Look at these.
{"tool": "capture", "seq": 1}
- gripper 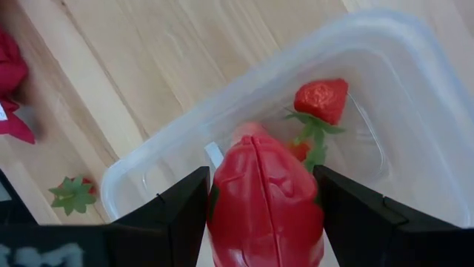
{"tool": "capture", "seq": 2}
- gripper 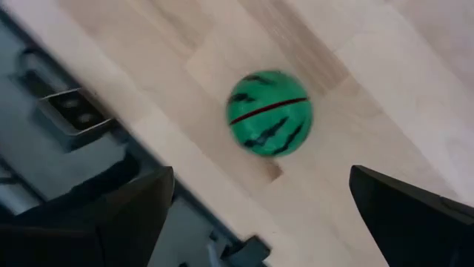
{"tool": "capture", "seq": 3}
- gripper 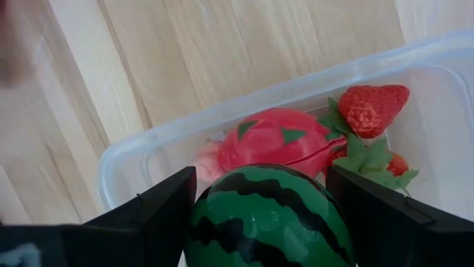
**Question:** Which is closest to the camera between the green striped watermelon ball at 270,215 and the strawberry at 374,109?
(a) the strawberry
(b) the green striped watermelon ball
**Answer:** b

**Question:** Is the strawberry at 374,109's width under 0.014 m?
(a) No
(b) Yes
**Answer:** a

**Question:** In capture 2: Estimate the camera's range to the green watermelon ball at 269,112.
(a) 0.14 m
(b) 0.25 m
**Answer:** a

